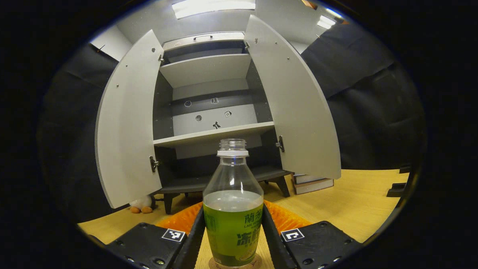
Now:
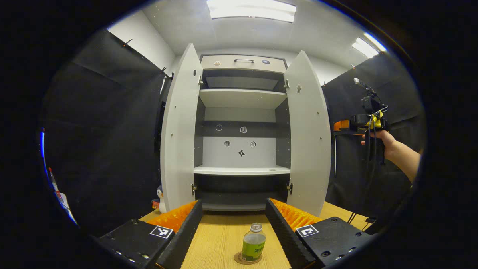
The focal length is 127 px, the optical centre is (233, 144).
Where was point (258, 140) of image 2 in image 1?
[233, 109]
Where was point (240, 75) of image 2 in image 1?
[201, 50]
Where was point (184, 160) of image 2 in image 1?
[135, 121]
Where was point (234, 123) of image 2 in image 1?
[204, 97]
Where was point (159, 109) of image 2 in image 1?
hidden
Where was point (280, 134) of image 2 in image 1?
[257, 100]
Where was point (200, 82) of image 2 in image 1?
[160, 59]
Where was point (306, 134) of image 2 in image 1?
[274, 70]
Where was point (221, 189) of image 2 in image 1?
[202, 172]
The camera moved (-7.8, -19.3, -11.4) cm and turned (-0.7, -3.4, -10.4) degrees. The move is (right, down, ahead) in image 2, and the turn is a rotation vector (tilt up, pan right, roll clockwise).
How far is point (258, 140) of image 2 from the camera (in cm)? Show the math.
In image 1: (233, 109)
Lens distortion: too large to triangulate
Estimated depth ≈ 80.3 cm
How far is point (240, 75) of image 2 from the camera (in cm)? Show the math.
In image 1: (201, 50)
Lens distortion: too large to triangulate
Estimated depth ≈ 63.9 cm
